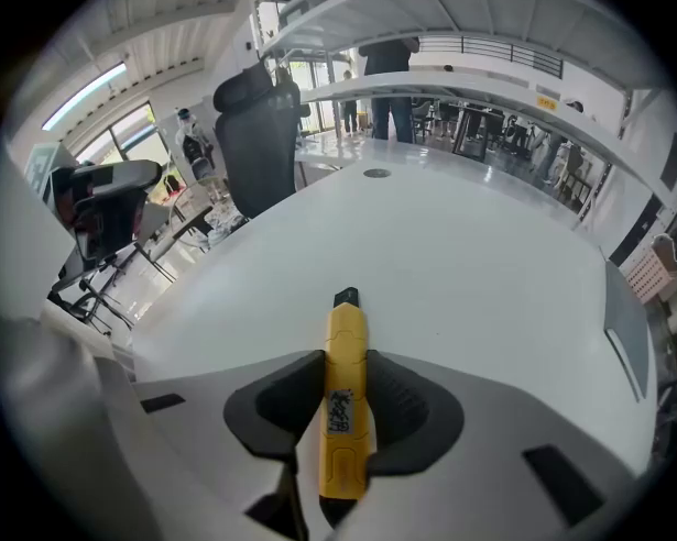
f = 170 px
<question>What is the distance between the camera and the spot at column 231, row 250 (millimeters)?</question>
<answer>235 millimeters</answer>
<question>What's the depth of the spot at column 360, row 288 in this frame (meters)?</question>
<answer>0.163 meters</answer>
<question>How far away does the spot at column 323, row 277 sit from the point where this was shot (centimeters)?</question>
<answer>17.8 centimeters</answer>
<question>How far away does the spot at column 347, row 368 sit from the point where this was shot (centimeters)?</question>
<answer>10.0 centimeters</answer>
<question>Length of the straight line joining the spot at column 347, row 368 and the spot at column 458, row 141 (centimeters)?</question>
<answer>344.7 centimeters</answer>
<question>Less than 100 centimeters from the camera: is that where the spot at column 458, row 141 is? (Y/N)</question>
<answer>N</answer>
